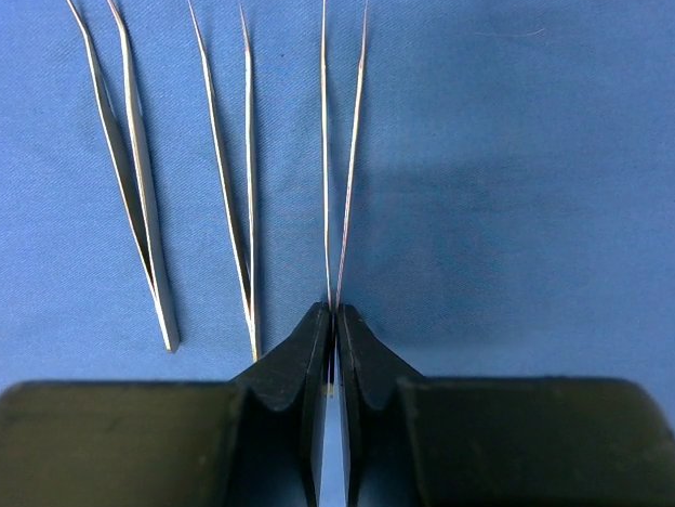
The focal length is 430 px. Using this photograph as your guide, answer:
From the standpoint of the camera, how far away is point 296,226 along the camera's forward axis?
0.14 metres

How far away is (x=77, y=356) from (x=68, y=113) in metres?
0.10

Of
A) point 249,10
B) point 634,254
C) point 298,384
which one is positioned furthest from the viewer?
point 634,254

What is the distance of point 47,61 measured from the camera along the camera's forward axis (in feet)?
0.42

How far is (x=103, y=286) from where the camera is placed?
0.16 m

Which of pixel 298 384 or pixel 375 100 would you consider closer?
pixel 298 384

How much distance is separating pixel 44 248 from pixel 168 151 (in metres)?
0.06

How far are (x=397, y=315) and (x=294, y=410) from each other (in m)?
0.09

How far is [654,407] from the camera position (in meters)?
0.03

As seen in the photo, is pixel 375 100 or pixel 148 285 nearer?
pixel 375 100

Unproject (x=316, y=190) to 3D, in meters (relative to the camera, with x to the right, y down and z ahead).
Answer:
(-0.007, -0.021, 0.139)

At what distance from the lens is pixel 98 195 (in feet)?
0.47

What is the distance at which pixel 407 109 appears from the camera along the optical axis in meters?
0.13

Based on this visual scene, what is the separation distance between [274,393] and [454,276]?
0.303 feet

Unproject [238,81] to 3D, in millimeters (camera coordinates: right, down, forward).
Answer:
(-30, -52, 128)

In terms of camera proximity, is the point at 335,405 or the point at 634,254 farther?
the point at 335,405

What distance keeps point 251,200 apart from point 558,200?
9.9 centimetres

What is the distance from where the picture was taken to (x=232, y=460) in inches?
1.46

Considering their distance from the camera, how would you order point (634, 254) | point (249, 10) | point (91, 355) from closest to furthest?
1. point (249, 10)
2. point (634, 254)
3. point (91, 355)

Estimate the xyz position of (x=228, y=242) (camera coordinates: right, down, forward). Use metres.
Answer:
(-0.038, -0.004, 0.147)

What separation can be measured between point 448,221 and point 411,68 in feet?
0.16

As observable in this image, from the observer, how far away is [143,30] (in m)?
0.12

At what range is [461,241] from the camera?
142 millimetres
